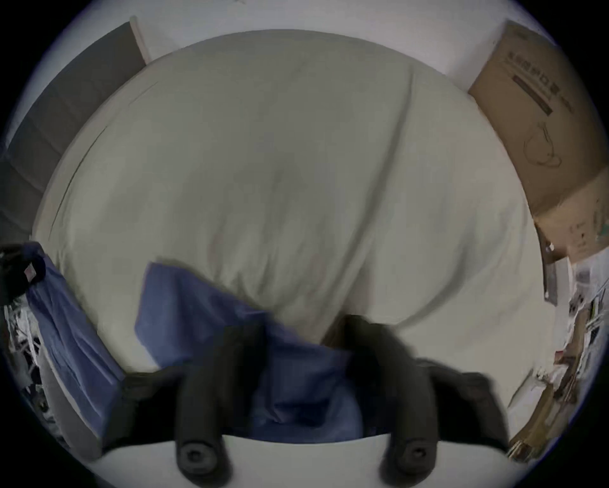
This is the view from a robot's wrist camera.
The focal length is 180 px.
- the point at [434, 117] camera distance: 16.7 cm
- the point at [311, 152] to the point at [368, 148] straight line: 4.9 cm
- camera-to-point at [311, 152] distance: 12.7 cm
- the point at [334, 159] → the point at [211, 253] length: 11.0 cm
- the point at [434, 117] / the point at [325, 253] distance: 25.7 cm
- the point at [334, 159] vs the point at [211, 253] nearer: the point at [211, 253]
